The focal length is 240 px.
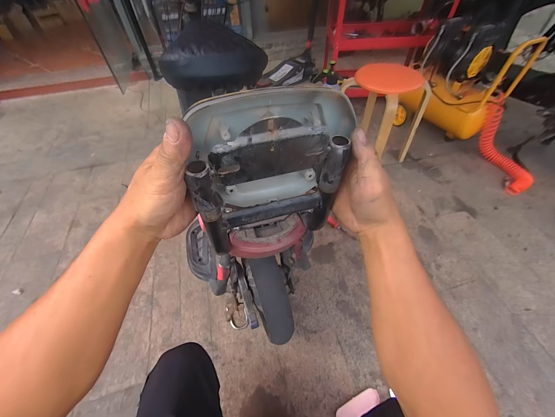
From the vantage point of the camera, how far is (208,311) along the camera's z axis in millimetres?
847

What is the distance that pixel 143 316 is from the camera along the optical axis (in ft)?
2.750

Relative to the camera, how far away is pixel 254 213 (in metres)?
0.274

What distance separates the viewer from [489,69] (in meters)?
1.052

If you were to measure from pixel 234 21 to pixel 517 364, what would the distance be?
2.626 m

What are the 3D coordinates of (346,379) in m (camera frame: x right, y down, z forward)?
(0.202, 0.502, 0.707)

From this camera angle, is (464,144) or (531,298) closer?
(531,298)

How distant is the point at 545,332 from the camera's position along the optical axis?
2.494 feet

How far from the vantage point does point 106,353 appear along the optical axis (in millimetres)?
233

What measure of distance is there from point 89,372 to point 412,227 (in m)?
1.075

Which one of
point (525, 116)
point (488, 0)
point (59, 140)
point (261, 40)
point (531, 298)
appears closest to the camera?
point (531, 298)

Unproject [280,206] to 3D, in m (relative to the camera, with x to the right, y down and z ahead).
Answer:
(0.004, -0.003, 0.280)

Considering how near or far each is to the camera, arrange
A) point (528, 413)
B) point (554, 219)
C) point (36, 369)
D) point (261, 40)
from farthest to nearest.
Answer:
point (261, 40) → point (554, 219) → point (528, 413) → point (36, 369)

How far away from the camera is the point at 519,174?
1.038m

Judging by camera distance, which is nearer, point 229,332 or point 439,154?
point 229,332

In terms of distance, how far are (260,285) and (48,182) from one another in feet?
4.733

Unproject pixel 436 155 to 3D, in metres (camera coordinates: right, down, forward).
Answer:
(0.832, -0.274, 1.254)

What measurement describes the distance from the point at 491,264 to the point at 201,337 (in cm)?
106.0

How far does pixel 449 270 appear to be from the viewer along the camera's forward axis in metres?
0.892

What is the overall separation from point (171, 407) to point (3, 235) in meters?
1.247

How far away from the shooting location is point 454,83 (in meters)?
1.126

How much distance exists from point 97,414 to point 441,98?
5.909ft

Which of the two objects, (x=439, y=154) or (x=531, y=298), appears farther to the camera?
(x=439, y=154)
